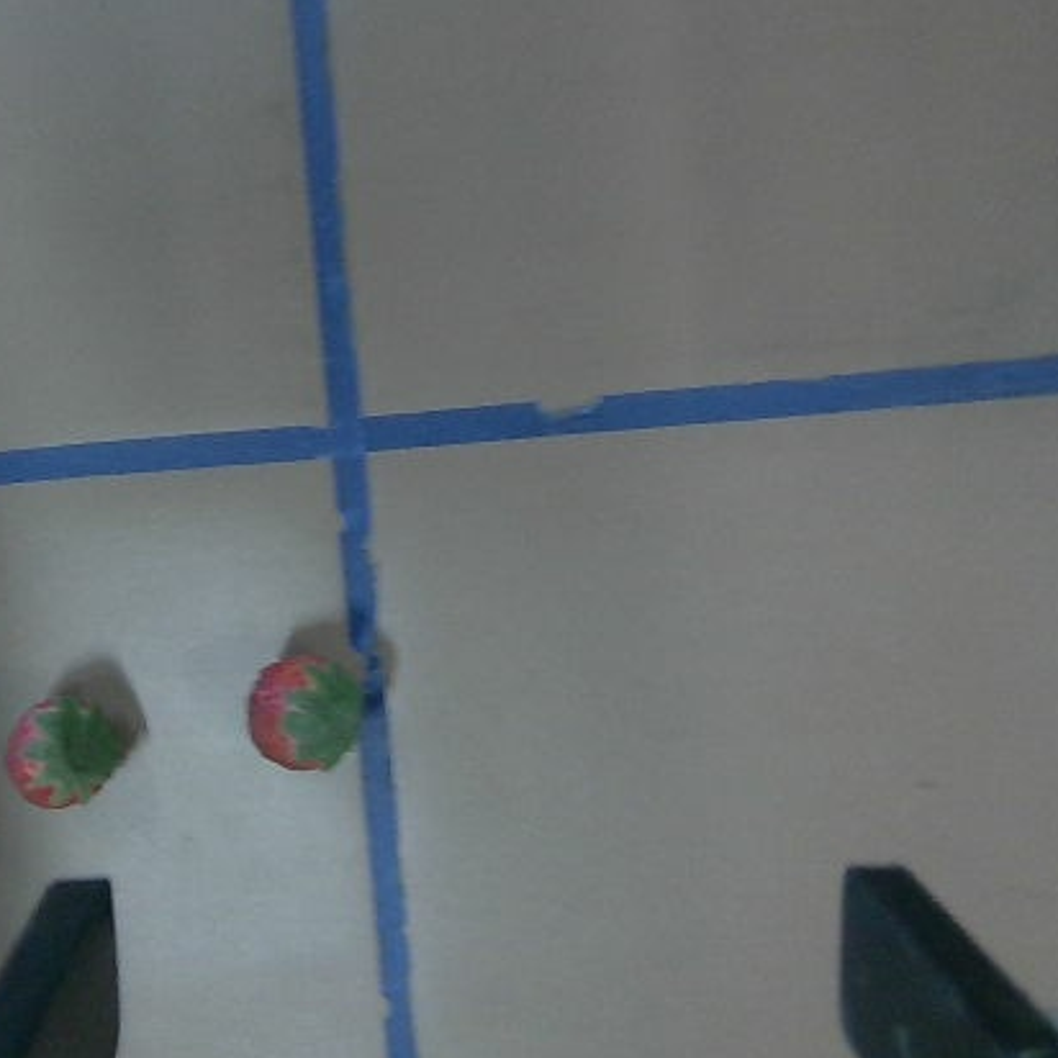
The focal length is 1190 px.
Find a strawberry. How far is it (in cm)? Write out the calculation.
Pixel: (306, 697)
Endpoints: (305, 656), (305, 769)
Apparent size = 769 - 656 = 113 px
Physical size ~ 3.0 cm
Depth = focal length * physical size / apparent size = 1190 * 3.0 / 113 = 31.6 cm
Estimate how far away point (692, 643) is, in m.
0.326
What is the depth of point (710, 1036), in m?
0.342
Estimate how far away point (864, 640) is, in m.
0.318
